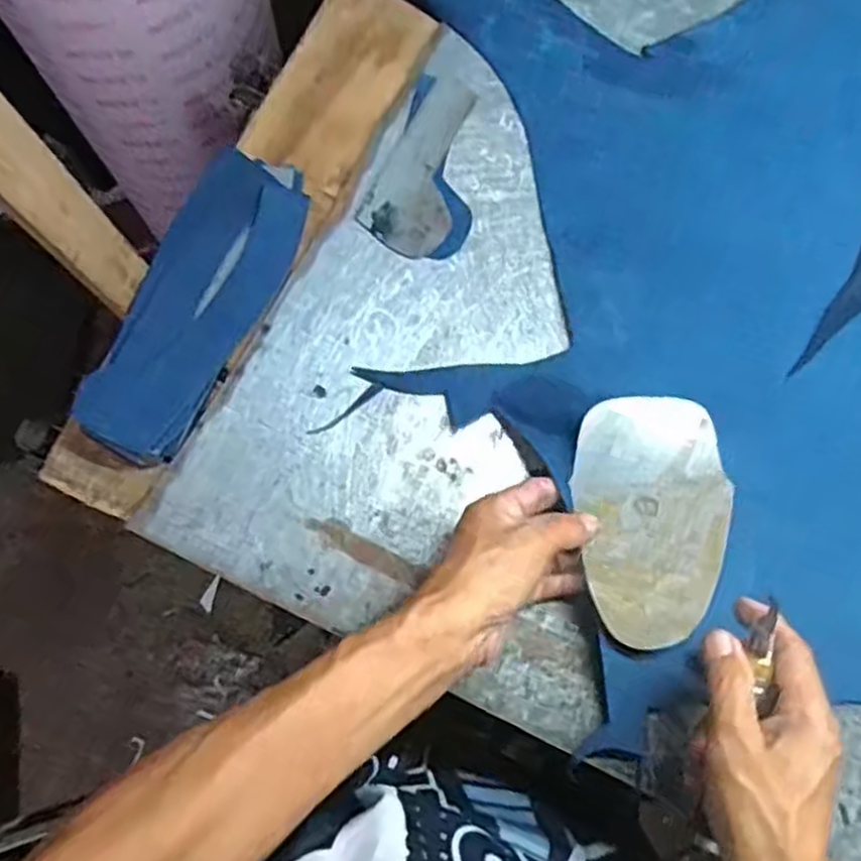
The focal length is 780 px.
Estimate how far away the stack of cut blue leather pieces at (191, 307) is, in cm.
53.0
